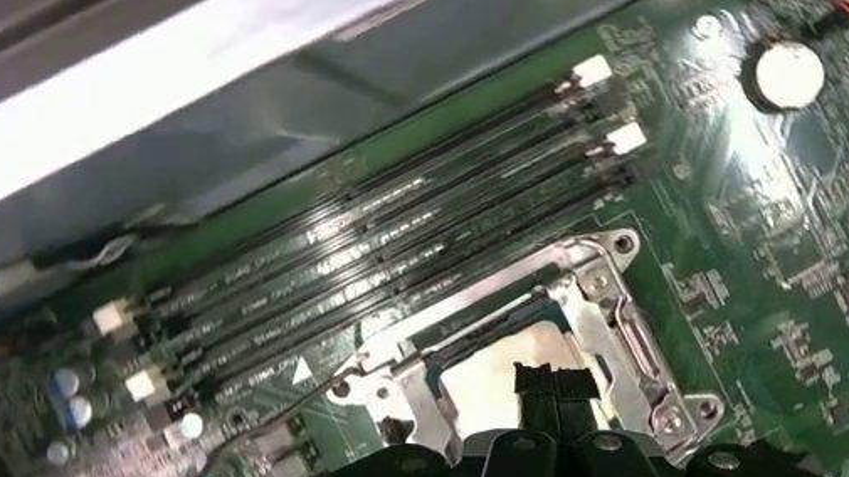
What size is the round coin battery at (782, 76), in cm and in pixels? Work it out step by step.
Real size ≈ 2.5 cm
Endpoints: (740, 76), (826, 76)
Size in pixels = 826 − 740 = 86 px
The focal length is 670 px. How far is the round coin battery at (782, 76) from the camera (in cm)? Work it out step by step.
Distance = focal length × real size ÷ size in pixels = 670 × 2.5 ÷ 86 = 19.5 cm
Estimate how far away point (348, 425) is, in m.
0.198
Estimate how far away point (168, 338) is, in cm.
18.8
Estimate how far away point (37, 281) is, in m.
0.167
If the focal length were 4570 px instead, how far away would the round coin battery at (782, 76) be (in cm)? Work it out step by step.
Distance = focal length × real size ÷ size in pixels = 4570 × 2.5 ÷ 86 = 132.8 cm
